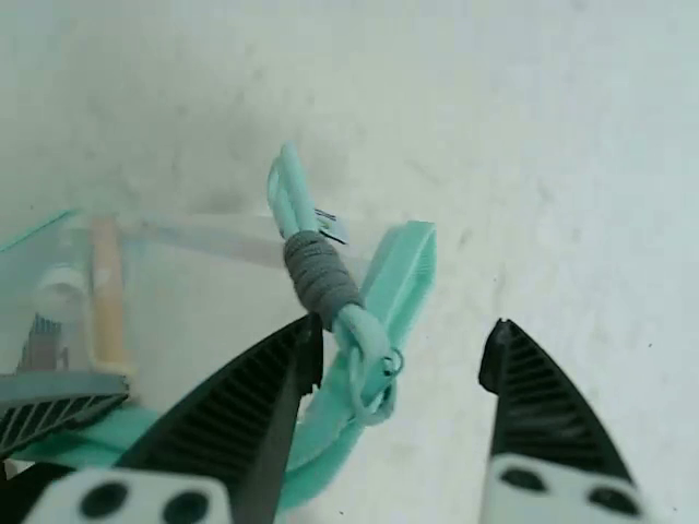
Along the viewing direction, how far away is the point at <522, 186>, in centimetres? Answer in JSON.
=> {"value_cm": 30.6}
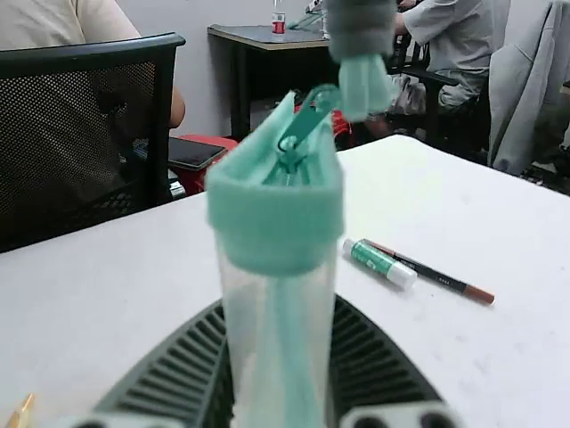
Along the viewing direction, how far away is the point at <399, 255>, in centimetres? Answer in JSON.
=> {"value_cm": 42.3}
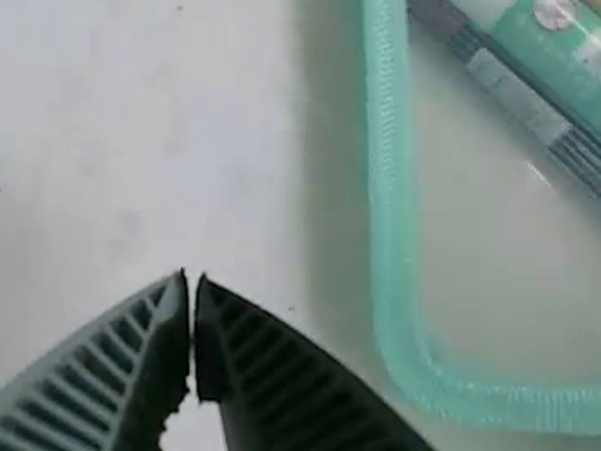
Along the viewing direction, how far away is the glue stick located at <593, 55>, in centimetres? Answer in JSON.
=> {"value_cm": 22.3}
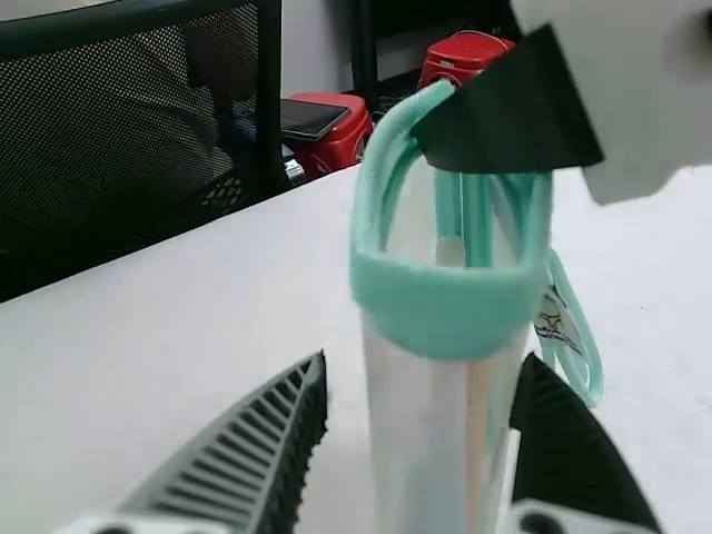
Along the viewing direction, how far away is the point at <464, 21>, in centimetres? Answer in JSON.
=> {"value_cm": 242.8}
